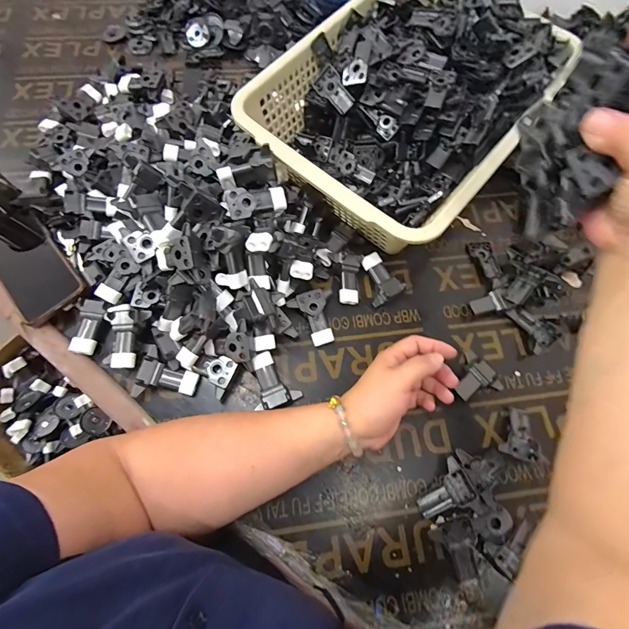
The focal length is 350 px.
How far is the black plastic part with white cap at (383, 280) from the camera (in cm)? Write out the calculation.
Endpoints: (363, 256), (391, 299)
True size: about 6.7 cm
Size in pixels = sqrt((391 - 363)^2 + (299 - 256)^2) = 51 px
Distance = focal length * true size / size in pixels = 350 * 6.7 / 51 = 46.0 cm
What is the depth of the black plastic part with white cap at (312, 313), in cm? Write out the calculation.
Endpoints: (299, 294), (332, 342)
True size: about 7.3 cm
Size in pixels = sqrt((332 - 299)^2 + (342 - 294)^2) = 58 px
Distance = focal length * true size / size in pixels = 350 * 7.3 / 58 = 44.1 cm
